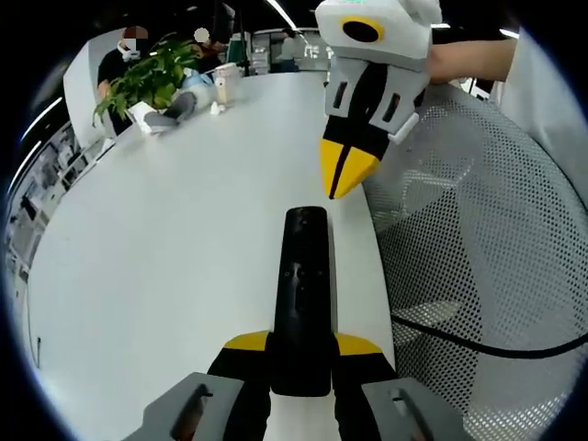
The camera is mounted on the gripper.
(1) Please determine how far apart the black remote control @ (304,294) and the white tabletop @ (165,266) are. Give it in cm. No need to be exact.
Solution: 14
(2) Can you tell how far the black remote control @ (304,294) is from the camera? Give it in cm. No need to be exact.
Solution: 11
(3) The white tabletop @ (165,266) — depth? Give it in cm. No need to be exact.
Solution: 15
(4) What depth does the camera see the spot at pixel (340,295) at? Give it in cm. No need to be exact.
Solution: 14
(5) What's the distance to the spot at pixel (237,266) from the camera position? Give it in cm. No need to be exact.
Solution: 15
(6) How far would I have to move to get from the spot at pixel (378,335) to the spot at pixel (340,295) in a straight line? Give it in cm. No need to be exact.
Solution: 4
